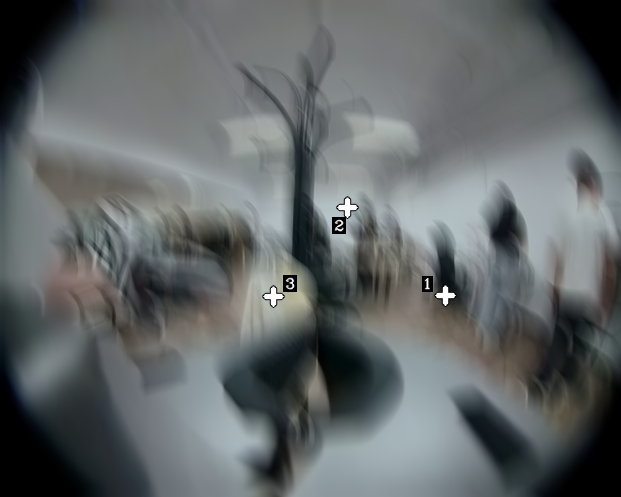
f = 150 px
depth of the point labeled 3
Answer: Approximately 1.1 feet.
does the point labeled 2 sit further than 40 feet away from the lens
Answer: No.
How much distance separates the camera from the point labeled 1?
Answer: It's about 6.9 feet away.
